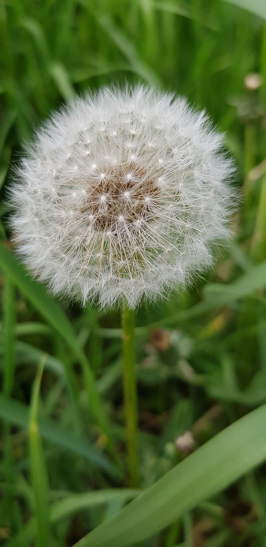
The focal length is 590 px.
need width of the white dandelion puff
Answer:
46 millimetres.
